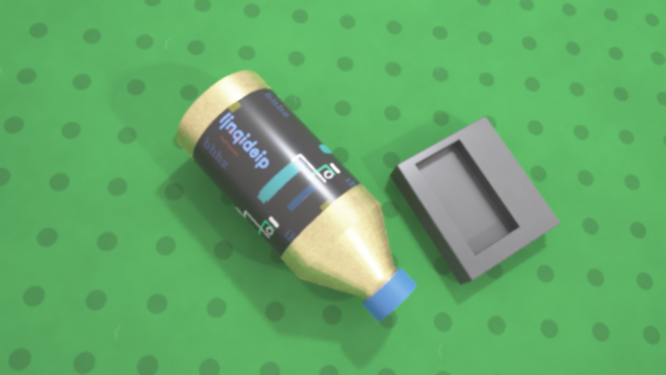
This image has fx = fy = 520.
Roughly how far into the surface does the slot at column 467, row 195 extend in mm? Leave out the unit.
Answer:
10
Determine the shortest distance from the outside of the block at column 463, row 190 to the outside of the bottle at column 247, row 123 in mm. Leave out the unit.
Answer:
30
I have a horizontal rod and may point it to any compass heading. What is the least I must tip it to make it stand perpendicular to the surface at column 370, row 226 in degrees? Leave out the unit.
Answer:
50
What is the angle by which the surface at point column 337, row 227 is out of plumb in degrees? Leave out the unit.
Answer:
84
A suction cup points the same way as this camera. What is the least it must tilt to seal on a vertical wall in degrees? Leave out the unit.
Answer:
72
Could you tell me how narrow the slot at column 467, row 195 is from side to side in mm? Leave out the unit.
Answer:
36
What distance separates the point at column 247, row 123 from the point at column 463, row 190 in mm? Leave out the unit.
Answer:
150
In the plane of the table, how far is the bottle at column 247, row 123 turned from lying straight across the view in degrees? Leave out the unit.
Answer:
47
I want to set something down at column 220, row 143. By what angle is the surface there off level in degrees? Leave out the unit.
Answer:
36
